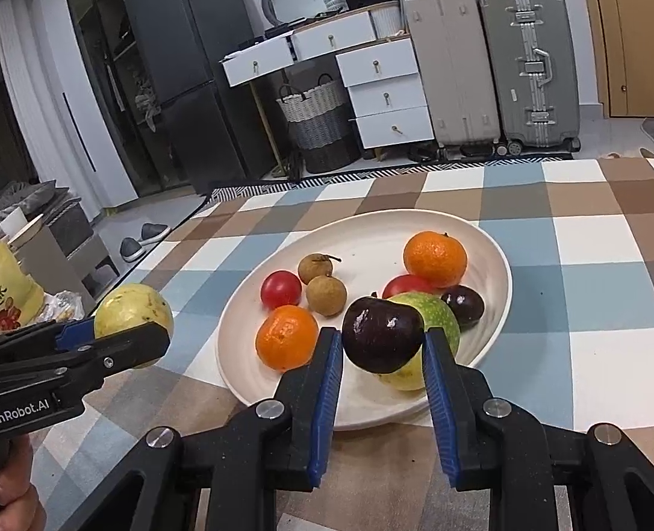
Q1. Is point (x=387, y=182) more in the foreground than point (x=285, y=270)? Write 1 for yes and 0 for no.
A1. 0

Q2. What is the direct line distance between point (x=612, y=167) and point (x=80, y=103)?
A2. 132.6 inches

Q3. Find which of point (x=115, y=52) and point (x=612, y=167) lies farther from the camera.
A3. Point (x=115, y=52)

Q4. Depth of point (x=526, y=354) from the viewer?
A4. 7.1 inches

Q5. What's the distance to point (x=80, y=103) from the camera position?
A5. 92.4 inches

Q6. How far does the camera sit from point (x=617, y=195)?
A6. 10.0 inches

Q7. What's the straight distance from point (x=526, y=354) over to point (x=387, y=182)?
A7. 11.2 inches

